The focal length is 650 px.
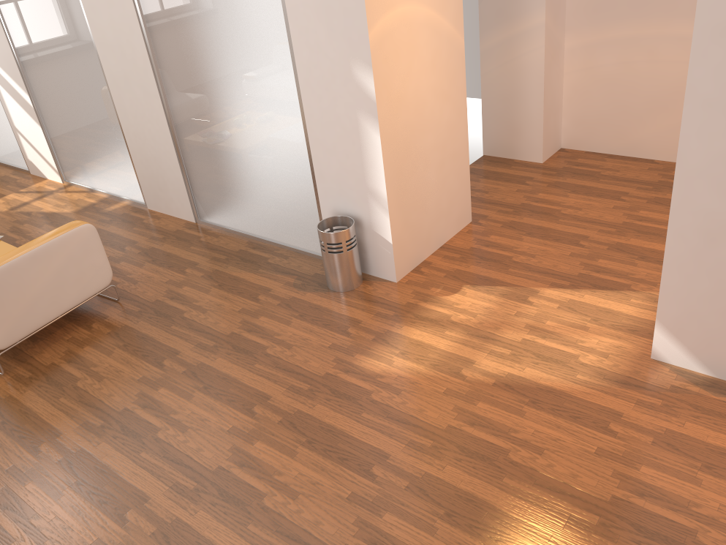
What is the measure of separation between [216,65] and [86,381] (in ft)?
7.44

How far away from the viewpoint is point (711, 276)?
3.00 meters

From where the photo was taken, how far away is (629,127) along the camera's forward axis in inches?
219

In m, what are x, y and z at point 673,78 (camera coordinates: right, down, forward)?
(2.48, -1.55, 5.18)

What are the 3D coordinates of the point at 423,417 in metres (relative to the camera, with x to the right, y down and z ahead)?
(0.30, 0.72, 3.24)

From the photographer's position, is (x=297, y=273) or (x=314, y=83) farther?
(x=297, y=273)

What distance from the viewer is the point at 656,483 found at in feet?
8.97

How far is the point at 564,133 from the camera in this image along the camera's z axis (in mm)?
5976

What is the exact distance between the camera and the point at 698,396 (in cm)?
313

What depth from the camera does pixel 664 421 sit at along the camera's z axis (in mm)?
3022

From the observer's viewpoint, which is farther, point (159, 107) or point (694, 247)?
point (159, 107)

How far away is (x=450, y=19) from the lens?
414 centimetres

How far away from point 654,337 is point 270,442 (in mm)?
2033

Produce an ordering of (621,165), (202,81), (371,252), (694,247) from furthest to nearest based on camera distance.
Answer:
(621,165) → (202,81) → (371,252) → (694,247)

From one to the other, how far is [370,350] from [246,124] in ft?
6.29

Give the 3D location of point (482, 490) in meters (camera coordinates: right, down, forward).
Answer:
(0.52, 0.95, 2.81)

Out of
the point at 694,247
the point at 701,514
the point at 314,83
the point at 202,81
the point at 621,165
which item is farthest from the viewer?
the point at 621,165

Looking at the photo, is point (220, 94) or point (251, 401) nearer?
point (251, 401)

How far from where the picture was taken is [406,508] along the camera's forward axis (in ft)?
9.13

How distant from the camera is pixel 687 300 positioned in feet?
10.3

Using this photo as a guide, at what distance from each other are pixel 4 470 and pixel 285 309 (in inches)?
70.5

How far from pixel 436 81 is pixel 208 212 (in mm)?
2301

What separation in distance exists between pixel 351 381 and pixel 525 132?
10.7 feet
